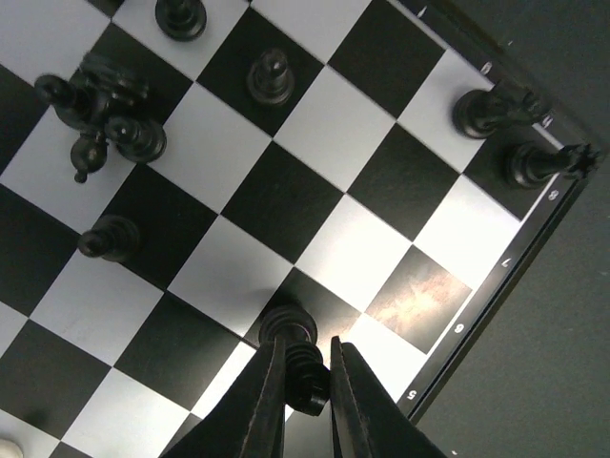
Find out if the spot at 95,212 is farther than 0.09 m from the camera yes
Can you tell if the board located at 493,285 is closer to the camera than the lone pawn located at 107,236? no
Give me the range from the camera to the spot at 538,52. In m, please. 0.154 m
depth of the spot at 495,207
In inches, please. 5.6 in
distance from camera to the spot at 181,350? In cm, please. 13.1 cm
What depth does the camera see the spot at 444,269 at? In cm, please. 14.1 cm
